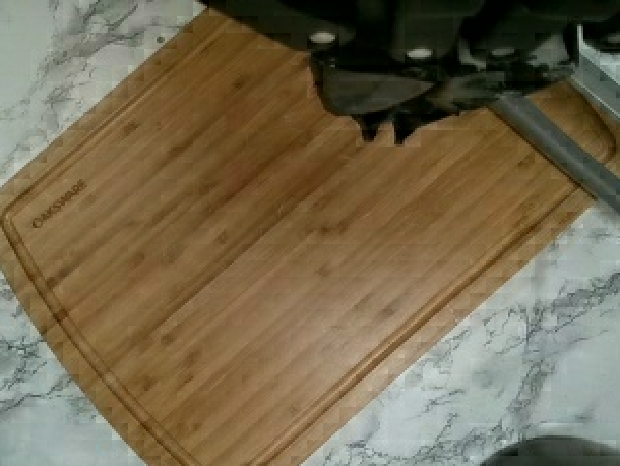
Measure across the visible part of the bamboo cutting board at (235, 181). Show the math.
True size ≈ 29.5 cm
Edges: (138, 70), (402, 371)
Apparent size = sqrt((402 - 138)^2 + (371 - 70)^2) = 400 px
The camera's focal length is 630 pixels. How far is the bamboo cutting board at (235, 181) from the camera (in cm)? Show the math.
Distance from the camera = focal length * true size / apparent size = 630 * 29.5 / 400 = 46.5 cm
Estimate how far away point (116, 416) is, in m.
0.45
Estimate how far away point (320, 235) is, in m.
0.45
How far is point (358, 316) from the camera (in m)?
0.44
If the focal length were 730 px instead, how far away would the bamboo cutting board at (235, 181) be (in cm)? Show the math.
Distance from the camera = focal length * true size / apparent size = 730 * 29.5 / 400 = 53.8 cm
